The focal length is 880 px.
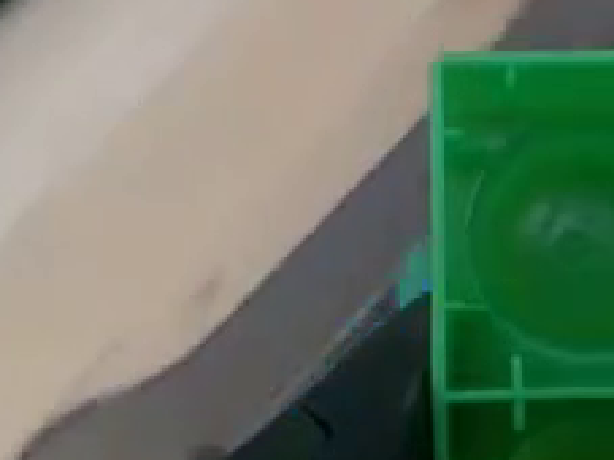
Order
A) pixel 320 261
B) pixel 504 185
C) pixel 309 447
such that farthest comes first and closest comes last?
pixel 320 261, pixel 504 185, pixel 309 447

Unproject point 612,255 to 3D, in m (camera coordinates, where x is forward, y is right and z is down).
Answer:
(0.087, 0.031, 0.003)

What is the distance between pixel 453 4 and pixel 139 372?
5.81 inches

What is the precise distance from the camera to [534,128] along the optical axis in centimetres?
9.0

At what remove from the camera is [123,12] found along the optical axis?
1.018ft

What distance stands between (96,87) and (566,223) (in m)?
0.239

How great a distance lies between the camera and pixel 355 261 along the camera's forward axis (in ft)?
0.853

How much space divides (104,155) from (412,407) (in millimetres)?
234

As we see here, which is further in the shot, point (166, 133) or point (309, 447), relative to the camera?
point (166, 133)

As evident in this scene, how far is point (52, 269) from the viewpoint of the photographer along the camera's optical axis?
0.942 feet

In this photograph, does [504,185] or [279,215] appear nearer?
[504,185]

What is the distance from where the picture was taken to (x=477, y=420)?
86 millimetres

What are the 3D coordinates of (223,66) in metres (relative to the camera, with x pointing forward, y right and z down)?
(0.294, -0.026, -0.053)

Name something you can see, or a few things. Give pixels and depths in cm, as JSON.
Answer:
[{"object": "green brick", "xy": [609, 296], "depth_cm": 8.6}]

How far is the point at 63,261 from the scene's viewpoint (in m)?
0.287

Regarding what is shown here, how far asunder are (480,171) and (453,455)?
29 mm

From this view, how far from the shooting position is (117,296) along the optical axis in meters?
0.279

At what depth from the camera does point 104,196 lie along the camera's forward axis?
29.0 cm
